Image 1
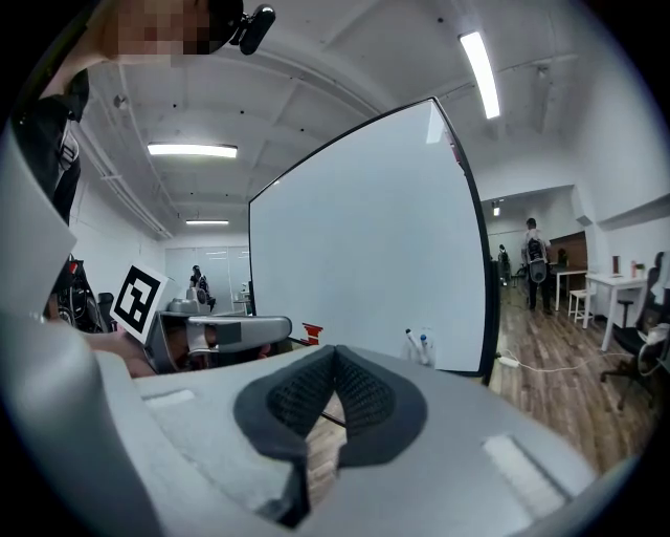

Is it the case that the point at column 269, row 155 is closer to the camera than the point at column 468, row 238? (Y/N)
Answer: N
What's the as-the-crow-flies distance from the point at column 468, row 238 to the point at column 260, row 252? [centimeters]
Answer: Estimated: 101.5 centimeters.
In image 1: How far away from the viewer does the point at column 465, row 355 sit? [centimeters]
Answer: The point at column 465, row 355 sits about 33.9 centimeters away.
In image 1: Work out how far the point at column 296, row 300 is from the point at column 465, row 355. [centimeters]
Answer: They're about 69.4 centimeters apart.
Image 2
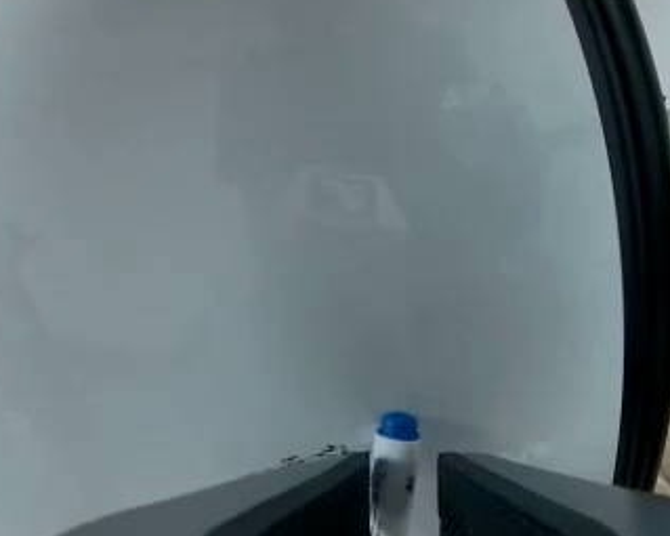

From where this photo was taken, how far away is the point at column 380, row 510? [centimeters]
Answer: Estimated at 9.5 centimeters.
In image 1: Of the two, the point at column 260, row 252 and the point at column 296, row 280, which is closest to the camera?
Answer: That would be the point at column 296, row 280.
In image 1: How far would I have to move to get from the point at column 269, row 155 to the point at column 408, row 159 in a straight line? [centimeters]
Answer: Close to 349.5 centimeters.
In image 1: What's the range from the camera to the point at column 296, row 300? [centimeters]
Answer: Around 73.8 centimeters.
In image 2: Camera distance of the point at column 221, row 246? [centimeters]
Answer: Somewhere near 10.1 centimeters.
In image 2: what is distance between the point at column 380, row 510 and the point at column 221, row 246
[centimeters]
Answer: About 10.6 centimeters, straight-line.
